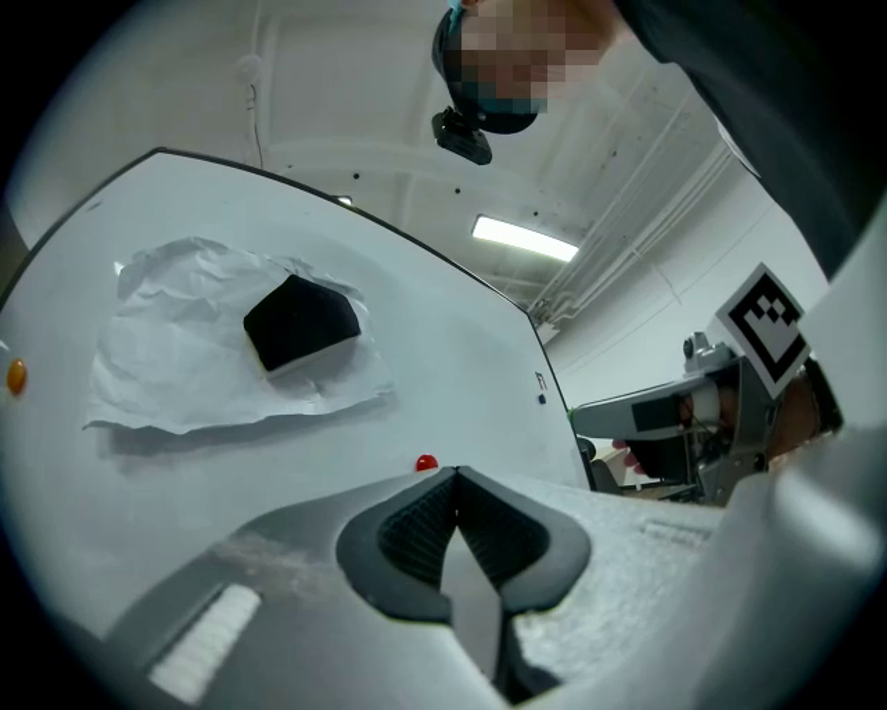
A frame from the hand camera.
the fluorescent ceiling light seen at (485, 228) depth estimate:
159.3 cm
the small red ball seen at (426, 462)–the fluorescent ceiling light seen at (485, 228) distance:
187.8 cm
